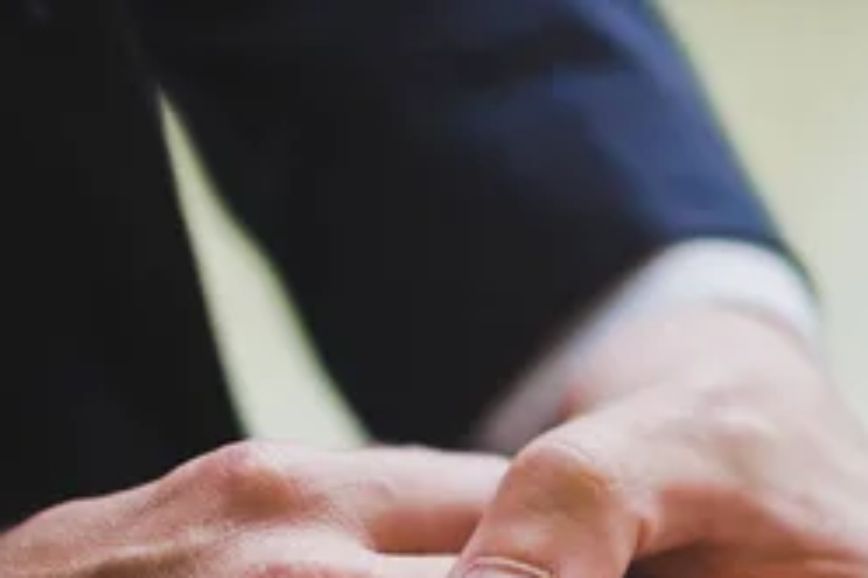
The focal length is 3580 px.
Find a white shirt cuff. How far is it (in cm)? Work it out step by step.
Location: (652, 299)
Edges: (477, 432), (782, 257)
Size in pixels = √((782 - 477)² + (432 - 257)²) = 352 px
Actual size ≈ 6.4 cm
Depth = focal length × actual size / size in pixels = 3580 × 6.4 / 352 = 65.1 cm
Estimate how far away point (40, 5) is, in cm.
58.9
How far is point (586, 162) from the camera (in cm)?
65.0
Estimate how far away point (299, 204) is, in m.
0.665
